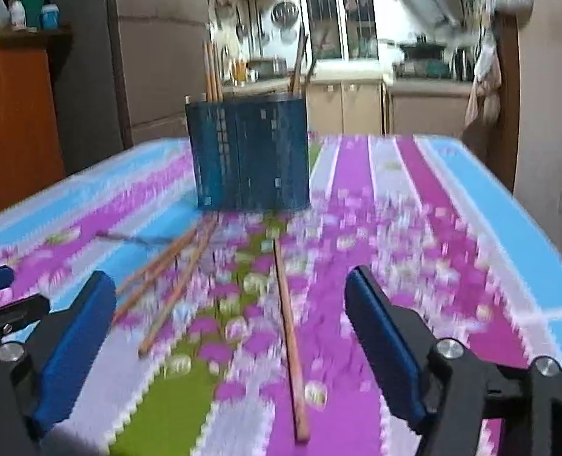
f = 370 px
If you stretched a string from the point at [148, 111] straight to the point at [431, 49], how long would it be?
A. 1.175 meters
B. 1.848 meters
B
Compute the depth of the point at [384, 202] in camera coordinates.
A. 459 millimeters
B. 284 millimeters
A
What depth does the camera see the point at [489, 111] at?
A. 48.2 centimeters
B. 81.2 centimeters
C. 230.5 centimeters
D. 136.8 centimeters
D
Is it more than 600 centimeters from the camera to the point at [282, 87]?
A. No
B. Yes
A
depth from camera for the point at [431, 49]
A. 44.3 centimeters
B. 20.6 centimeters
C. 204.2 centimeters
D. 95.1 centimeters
C
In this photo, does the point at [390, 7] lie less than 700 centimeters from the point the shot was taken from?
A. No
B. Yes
B
